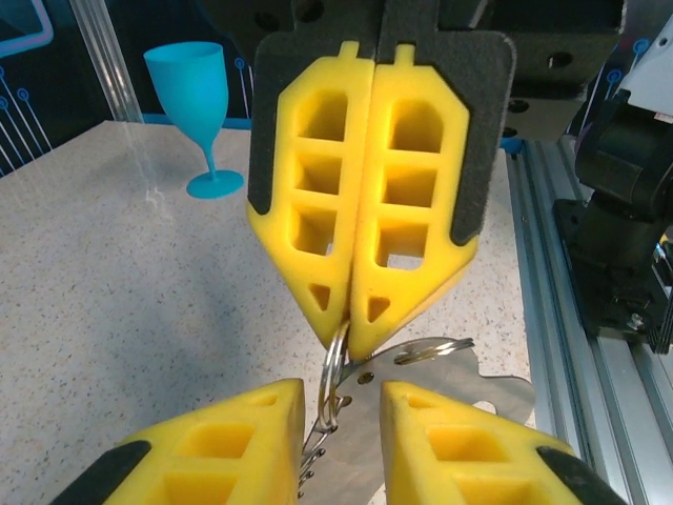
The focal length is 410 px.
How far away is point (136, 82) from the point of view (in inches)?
30.40

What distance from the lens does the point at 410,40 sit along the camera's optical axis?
7.8 cm

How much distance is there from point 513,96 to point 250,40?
0.243 ft

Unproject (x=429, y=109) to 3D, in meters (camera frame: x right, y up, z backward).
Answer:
(0.018, 0.028, -0.080)

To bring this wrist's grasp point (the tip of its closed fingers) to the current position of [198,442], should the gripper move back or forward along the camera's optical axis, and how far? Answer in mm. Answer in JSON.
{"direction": "back", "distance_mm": 25}

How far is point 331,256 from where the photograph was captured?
8.8 centimetres

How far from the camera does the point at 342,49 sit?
0.081 m

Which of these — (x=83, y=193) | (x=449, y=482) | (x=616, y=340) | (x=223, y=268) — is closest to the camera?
(x=449, y=482)

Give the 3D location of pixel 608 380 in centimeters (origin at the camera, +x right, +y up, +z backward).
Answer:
(19.8, -9.3, -29.5)

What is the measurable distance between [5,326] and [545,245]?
52.1 cm

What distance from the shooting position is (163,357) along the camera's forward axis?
1.074 ft

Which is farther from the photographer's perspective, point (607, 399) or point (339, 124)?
point (607, 399)

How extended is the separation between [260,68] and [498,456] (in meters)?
0.084

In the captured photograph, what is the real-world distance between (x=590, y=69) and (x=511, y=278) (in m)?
0.305

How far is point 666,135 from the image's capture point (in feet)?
0.927

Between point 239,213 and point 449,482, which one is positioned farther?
point 239,213

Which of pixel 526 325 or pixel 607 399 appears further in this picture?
pixel 526 325

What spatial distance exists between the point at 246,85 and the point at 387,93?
2.332ft

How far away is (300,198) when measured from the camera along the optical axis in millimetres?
87

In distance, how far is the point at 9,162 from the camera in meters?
0.613

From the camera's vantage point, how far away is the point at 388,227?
0.286 feet

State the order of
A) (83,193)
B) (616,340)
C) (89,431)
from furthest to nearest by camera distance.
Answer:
(83,193)
(616,340)
(89,431)

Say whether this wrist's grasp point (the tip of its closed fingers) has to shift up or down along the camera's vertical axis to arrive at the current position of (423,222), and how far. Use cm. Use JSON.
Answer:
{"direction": "up", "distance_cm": 4.0}

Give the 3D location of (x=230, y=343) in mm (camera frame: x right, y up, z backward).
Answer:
(-87, -75, -336)

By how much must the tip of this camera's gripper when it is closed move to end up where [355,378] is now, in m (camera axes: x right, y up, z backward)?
(0.003, 0.004, -0.003)

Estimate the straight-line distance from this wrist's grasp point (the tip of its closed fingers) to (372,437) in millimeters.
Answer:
28

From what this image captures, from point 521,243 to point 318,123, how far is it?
1.269 ft
